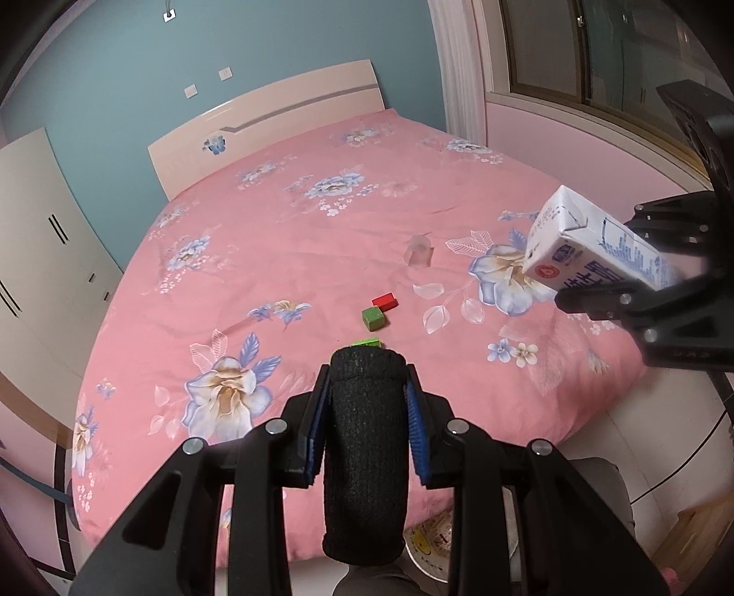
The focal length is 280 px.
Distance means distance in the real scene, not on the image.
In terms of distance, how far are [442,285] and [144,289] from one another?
102.7 cm

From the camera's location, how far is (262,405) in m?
0.419

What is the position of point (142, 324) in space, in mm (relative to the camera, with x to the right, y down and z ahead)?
(-699, 61, 653)

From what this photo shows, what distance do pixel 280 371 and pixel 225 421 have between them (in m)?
0.139

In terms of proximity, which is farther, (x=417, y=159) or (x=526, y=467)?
(x=417, y=159)

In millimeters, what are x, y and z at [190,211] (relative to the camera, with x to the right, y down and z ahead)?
(-988, -516, 1257)

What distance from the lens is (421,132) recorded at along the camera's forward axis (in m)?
1.257

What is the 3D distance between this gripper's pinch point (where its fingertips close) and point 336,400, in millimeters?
36

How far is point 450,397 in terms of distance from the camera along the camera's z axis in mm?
360

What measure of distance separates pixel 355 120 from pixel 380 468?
2111 mm

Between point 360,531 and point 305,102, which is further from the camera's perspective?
point 305,102

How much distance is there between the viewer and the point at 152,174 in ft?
4.892

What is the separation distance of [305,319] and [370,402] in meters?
0.458

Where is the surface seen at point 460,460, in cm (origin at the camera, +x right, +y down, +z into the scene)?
(2.5, 4.4, 6.7)

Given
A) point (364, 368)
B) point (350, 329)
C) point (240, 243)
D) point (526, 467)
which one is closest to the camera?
point (526, 467)

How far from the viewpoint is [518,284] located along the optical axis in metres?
0.484

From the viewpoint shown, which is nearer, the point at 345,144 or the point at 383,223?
the point at 383,223

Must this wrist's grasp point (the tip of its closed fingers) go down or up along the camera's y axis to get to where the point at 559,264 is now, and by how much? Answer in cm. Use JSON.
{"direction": "up", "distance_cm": 5.5}

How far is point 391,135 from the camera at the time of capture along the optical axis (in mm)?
1294

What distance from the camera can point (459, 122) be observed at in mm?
1770

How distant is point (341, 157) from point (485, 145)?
1274 millimetres

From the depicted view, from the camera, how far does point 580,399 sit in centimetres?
31.3

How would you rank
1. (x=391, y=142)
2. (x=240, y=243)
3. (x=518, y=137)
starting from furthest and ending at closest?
(x=518, y=137), (x=391, y=142), (x=240, y=243)

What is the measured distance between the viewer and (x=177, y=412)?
435 mm

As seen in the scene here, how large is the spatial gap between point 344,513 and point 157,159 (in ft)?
7.750

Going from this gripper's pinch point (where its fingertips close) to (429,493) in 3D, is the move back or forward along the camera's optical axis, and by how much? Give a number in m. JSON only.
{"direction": "forward", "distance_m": 0.154}

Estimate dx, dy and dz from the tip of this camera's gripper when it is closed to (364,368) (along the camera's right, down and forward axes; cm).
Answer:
(-0.2, -1.2, -3.1)
